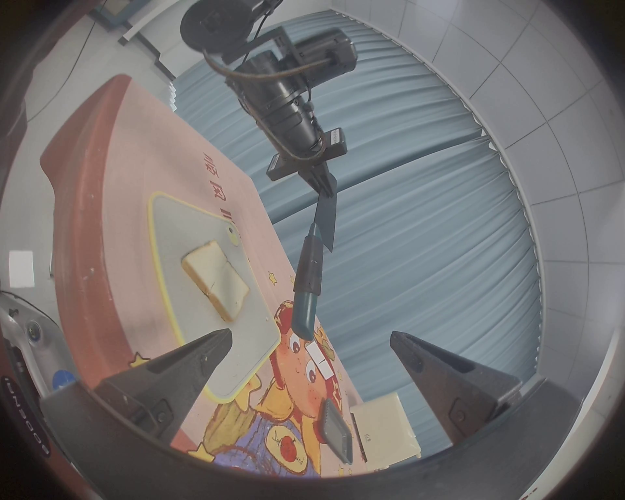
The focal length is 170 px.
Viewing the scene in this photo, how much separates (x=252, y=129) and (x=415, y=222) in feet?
5.110

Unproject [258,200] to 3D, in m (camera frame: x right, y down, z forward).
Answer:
(-0.210, -0.193, 0.630)

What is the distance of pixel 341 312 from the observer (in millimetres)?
1133

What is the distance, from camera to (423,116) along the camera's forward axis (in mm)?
1060

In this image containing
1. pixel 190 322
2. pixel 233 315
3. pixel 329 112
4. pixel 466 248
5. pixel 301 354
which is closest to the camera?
pixel 190 322

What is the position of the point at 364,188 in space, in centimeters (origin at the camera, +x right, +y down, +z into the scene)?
(35.6, -41.6, 109.1)

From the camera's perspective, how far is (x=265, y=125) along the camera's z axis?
0.483ft

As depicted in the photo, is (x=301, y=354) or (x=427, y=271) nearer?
(x=301, y=354)

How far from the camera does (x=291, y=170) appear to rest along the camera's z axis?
19.7 cm

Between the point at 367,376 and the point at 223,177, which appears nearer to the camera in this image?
the point at 223,177

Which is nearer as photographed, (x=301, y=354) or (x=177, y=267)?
(x=177, y=267)

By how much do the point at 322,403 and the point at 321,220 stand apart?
0.391m

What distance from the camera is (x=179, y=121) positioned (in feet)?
0.854

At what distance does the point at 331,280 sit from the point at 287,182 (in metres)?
0.760

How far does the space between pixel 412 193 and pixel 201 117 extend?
7.271 feet

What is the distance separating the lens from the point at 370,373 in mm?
1101

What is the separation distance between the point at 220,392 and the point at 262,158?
144.8 centimetres

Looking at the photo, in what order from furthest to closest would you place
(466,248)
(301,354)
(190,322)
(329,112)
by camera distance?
(329,112) > (466,248) > (301,354) > (190,322)

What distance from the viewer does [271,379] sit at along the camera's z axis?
21.1 cm

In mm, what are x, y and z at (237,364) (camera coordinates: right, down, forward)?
(-91, 138, 169)

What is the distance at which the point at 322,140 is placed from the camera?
17.3 centimetres

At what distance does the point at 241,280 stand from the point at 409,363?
0.811ft

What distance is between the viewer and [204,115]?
133.5 cm
